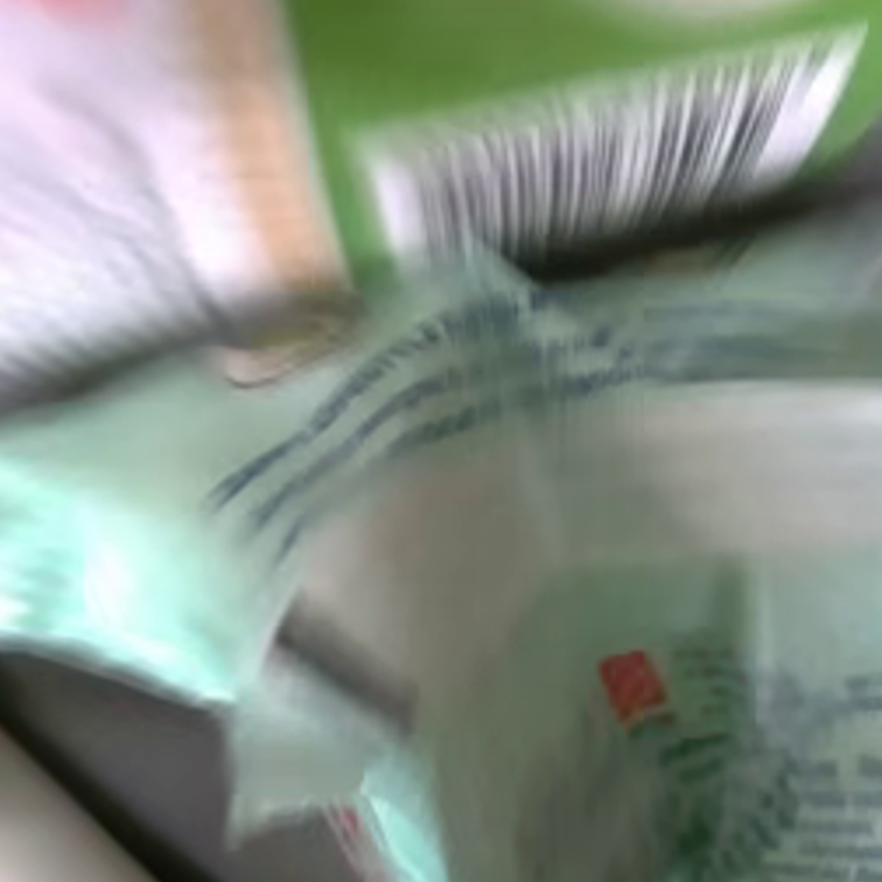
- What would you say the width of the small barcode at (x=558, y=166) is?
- 1.6 centimeters.
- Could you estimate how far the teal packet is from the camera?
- 13.3 centimeters.
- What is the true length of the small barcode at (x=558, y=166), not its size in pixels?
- 4.9 centimeters.
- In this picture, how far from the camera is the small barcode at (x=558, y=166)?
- 12.0 centimeters.
